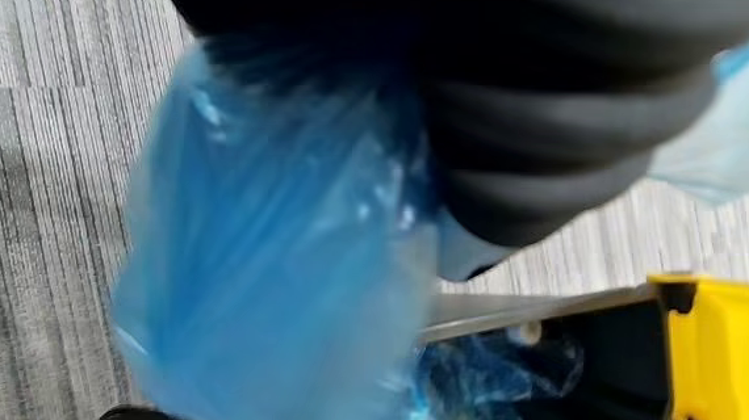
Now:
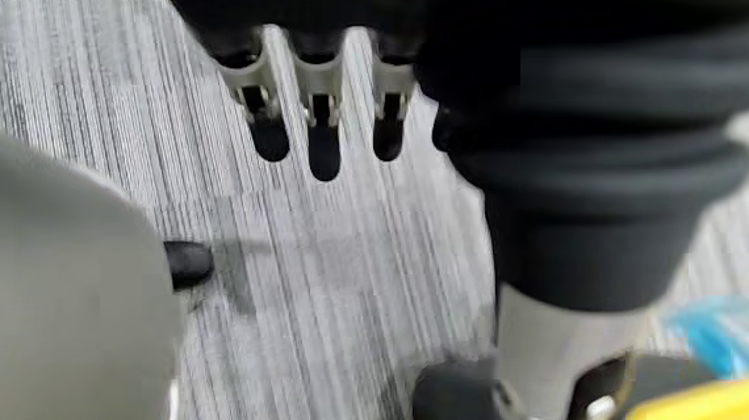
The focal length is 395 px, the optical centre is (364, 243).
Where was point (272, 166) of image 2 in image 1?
[75, 54]
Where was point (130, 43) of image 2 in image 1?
out of view
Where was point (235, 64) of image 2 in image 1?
on the gripper
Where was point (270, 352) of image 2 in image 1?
[57, 284]
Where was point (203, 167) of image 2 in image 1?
out of view
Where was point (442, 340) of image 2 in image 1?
hidden
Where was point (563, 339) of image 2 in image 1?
moved
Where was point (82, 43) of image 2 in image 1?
out of view
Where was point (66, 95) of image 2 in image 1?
out of view
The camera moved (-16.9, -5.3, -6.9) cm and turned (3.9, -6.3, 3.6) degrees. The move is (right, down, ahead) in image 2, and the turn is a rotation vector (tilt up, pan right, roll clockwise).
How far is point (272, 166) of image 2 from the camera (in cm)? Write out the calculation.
In image 1: (75, 54)
Lens distortion: small
Corrected for the turn = (75, 54) rotated by (-3.9, 6.3, -3.6) degrees = (134, 113)
Disparity in x = 134 - 272 = -138 px
Pixels from centre = 134 - 364 = -230 px
Depth = (focal length * move right - pixels from centre * move ahead) / disparity = (395 * (-16.9) - (-230) * (-6.9)) / (-138) = (-6675.5 - 1587) / (-138) = -8262.5 / (-138) = 59.9 cm
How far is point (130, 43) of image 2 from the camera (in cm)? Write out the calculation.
In image 1: out of view, so can't triangulate
Depth by eye ≈ 56.4 cm
